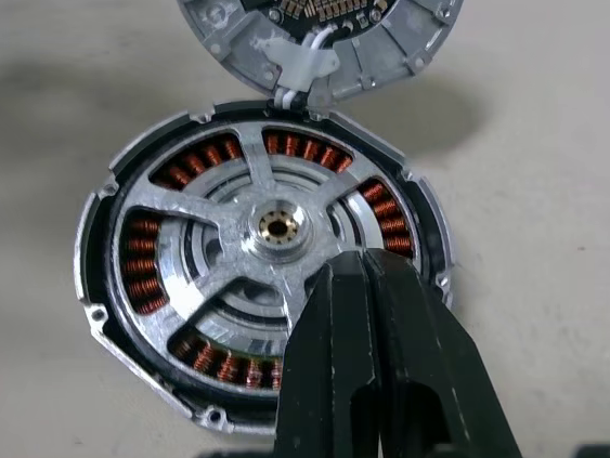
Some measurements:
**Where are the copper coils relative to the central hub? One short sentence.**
The copper coils are arranged in a ring around the central hub.

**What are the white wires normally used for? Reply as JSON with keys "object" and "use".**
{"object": "white wires", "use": "carrying electricity or signals"}

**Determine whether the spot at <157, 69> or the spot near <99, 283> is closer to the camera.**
The spot near <99, 283>.

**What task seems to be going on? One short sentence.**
A gripper seems to be working on taking apart or assembling an electric motor.

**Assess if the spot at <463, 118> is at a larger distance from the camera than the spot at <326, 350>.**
Yep.

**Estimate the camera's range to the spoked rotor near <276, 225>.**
Roughly 11.2cm.

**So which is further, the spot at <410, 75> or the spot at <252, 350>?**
The spot at <410, 75>.

